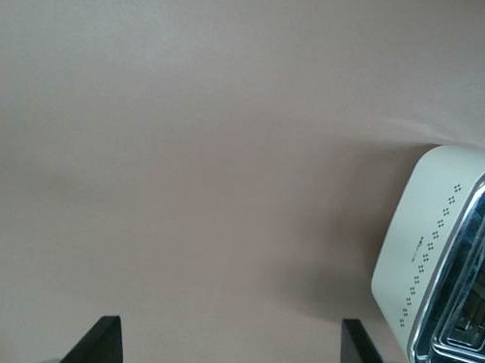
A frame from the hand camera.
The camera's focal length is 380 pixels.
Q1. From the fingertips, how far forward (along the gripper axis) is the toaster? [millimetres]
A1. 194 mm.

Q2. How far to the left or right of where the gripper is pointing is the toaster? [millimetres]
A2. Right 218 mm.

